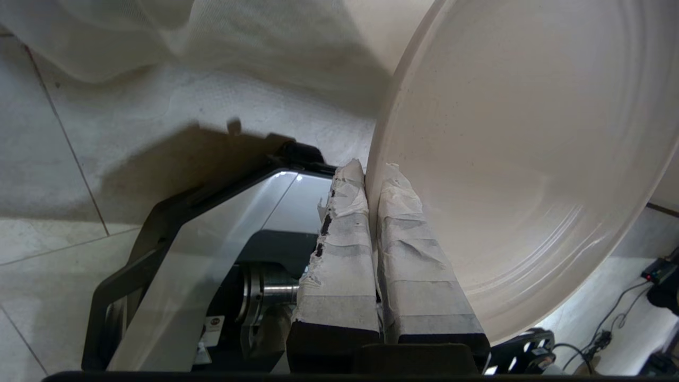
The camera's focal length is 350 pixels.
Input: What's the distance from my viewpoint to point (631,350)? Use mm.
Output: 2602 mm
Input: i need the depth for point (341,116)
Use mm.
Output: 755 mm
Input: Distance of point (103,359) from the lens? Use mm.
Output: 477 mm
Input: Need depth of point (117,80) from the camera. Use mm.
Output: 533 mm
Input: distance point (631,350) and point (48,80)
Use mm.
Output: 3636 mm
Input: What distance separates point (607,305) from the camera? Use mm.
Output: 2115 mm
